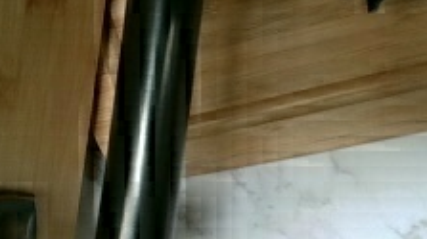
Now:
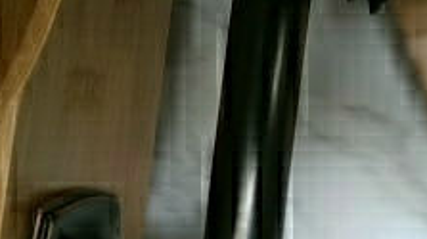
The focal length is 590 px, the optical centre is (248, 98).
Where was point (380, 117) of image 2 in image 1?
hidden
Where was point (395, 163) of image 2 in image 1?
hidden
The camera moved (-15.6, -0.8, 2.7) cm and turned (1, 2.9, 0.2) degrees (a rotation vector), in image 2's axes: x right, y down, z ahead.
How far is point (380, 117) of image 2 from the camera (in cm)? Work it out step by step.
Match in image 1: hidden, so can't triangulate
Depth by eye ≈ 24.5 cm
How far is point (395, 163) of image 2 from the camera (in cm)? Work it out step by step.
Match in image 1: hidden, so can't triangulate
Depth by eye ≈ 24.2 cm
